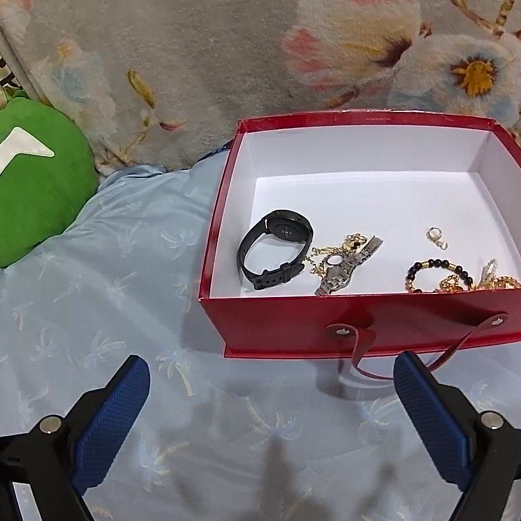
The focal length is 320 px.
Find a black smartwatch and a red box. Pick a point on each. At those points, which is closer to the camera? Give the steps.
Black smartwatch: pixel (288, 226), depth ~ 32.1 cm
Red box: pixel (393, 176), depth ~ 38.6 cm
Comparison: 32.1 < 38.6
Closer: black smartwatch
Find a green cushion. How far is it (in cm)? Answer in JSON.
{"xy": [37, 195], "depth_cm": 43.4}
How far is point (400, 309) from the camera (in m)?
0.200
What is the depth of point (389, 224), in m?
0.341
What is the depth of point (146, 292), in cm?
33.9
